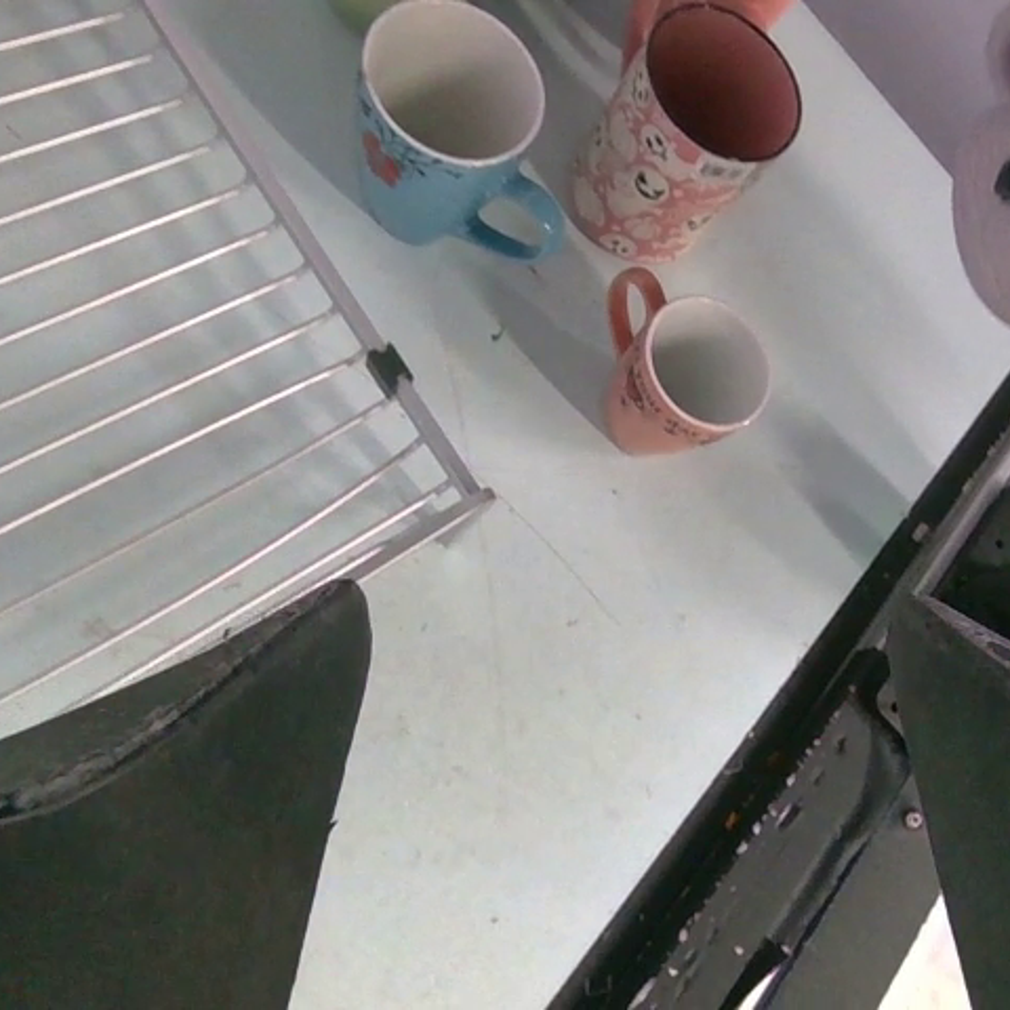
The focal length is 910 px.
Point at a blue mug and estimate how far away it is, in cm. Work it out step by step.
Position in the image: (453, 78)
Endpoints: (361, 136), (540, 126)
Apparent size = sqrt((540 - 361)^2 + (136 - 126)^2) = 179 px
True size: about 7.9 cm
Depth = focal length * true size / apparent size = 910 * 7.9 / 179 = 40.2 cm
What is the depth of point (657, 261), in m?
0.53
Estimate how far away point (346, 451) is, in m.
0.45
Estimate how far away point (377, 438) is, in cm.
45.4
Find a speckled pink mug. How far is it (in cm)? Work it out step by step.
Position in the image: (663, 188)
Endpoints: (616, 96), (752, 180)
Apparent size = sqrt((752 - 616)^2 + (180 - 96)^2) = 160 px
True size: about 7.9 cm
Depth = focal length * true size / apparent size = 910 * 7.9 / 160 = 44.9 cm
